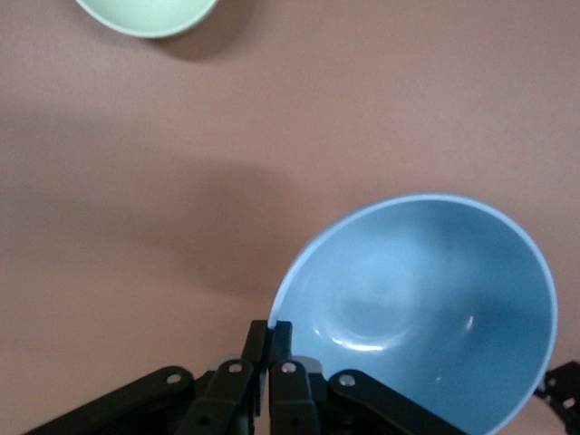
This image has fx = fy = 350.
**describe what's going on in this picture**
a black gripper reaches in from the bottom, with its fingertips at the rim of a tilted blue bowl. part of a pale green bowl shows at the top edge. the surface behind them is a plain pinkish-brown with soft shadows on it.

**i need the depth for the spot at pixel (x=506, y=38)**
13.2 inches

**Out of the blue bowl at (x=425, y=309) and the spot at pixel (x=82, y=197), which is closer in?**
The blue bowl at (x=425, y=309)

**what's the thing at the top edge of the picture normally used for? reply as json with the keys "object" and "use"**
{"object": "bowl", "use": "holding food"}

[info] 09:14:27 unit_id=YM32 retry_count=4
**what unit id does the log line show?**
YM32

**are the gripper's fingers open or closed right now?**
closed, or nearly so

